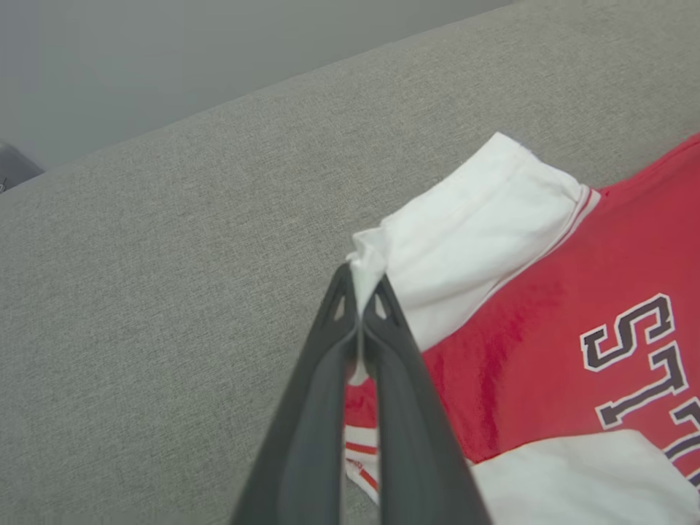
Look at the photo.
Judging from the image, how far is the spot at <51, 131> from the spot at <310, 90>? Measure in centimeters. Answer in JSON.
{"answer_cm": 42.1}

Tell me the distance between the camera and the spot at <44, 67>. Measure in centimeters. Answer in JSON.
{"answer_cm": 39.8}

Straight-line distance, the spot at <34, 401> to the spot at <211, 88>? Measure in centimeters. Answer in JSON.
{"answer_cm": 45.3}

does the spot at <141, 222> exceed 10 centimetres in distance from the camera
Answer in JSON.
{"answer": true}

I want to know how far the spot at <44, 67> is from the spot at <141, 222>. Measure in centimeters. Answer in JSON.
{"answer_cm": 32.8}

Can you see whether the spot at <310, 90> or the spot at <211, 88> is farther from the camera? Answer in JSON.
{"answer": "spot at <211, 88>"}

